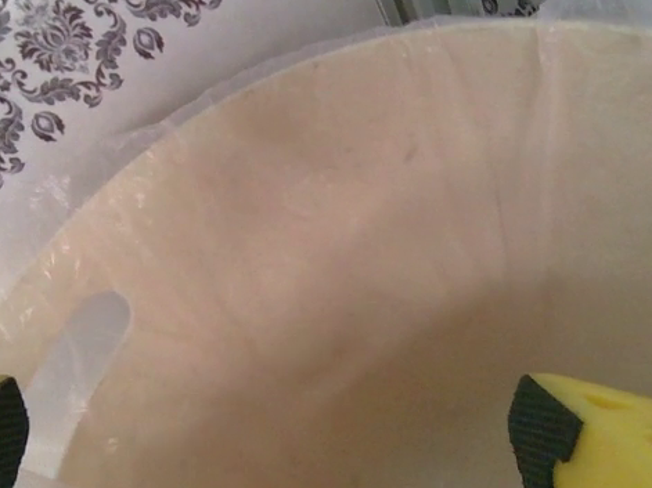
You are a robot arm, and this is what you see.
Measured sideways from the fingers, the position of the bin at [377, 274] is 5.3 cm right.
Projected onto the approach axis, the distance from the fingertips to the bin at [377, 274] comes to 14.8 cm.
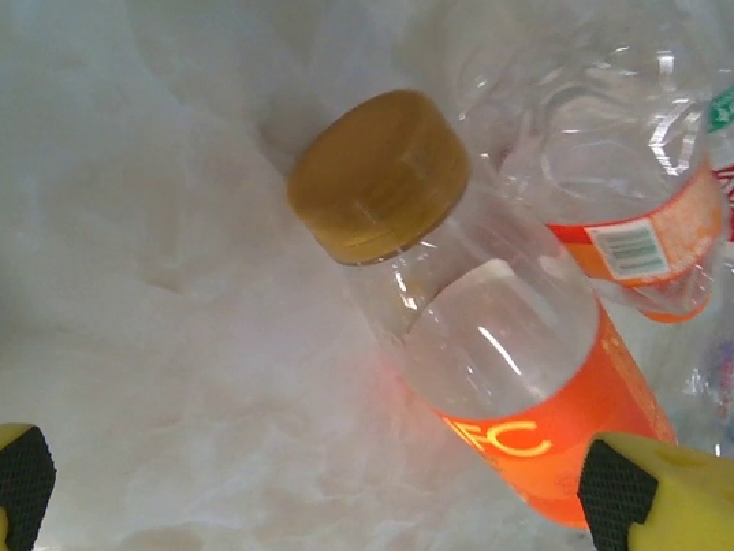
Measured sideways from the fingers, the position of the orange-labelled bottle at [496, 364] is 4.5 cm right.
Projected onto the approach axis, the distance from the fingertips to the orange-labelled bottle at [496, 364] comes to 3.9 cm.
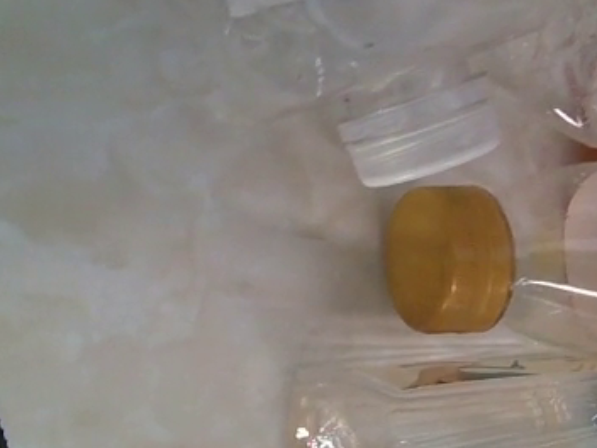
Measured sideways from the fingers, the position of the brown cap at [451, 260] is 3.0 cm right.
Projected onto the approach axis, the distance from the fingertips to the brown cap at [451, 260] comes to 7.1 cm.
